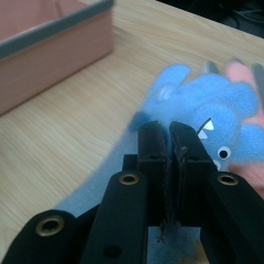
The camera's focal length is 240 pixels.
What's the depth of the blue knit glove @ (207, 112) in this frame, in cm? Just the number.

10.2

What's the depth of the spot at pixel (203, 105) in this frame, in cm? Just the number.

10.4

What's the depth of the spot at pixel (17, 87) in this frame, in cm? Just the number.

30.6

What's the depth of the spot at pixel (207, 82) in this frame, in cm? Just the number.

12.1

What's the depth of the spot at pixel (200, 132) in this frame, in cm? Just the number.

10.0

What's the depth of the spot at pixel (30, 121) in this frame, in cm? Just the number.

30.7

